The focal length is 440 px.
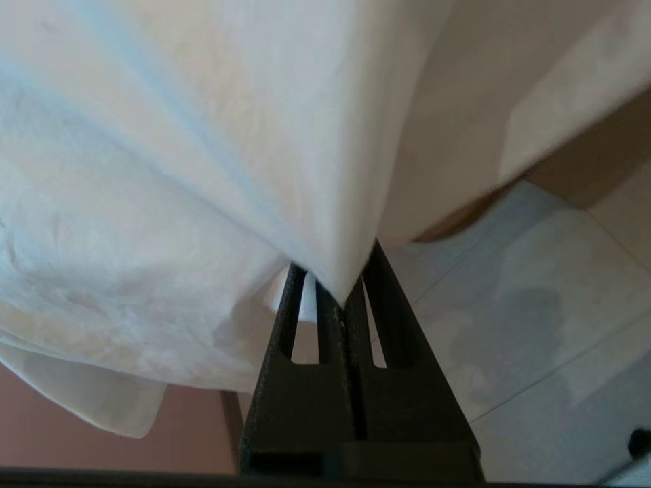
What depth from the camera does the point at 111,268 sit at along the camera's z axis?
6.55 inches

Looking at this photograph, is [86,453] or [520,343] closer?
[520,343]

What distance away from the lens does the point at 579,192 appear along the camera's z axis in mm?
528

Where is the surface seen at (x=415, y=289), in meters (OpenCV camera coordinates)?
(0.143, 0.072, 0.716)

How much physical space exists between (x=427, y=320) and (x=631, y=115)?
370 mm

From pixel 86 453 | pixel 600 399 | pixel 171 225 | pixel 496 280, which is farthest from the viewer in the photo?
pixel 86 453

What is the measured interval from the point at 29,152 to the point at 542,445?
610 millimetres

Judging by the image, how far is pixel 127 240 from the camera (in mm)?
161

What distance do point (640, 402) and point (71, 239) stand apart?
1.830 feet

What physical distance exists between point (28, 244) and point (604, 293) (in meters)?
0.560

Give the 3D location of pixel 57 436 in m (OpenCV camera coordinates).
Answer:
(-0.554, 0.399, 0.866)

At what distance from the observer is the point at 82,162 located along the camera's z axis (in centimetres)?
15.9

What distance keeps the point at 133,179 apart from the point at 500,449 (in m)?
0.599

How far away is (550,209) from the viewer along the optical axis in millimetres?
565

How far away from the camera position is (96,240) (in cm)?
16.4

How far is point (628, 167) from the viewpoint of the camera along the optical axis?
504mm

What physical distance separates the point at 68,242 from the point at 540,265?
0.549 metres

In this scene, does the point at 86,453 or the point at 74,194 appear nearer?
the point at 74,194

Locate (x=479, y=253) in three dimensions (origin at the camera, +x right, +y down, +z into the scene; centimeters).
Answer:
(21.6, 1.4, 63.6)

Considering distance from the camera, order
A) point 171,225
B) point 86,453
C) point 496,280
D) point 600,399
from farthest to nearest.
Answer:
point 86,453
point 496,280
point 600,399
point 171,225

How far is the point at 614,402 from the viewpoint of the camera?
0.498m

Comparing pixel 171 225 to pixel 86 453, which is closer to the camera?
pixel 171 225

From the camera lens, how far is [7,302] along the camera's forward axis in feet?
0.710
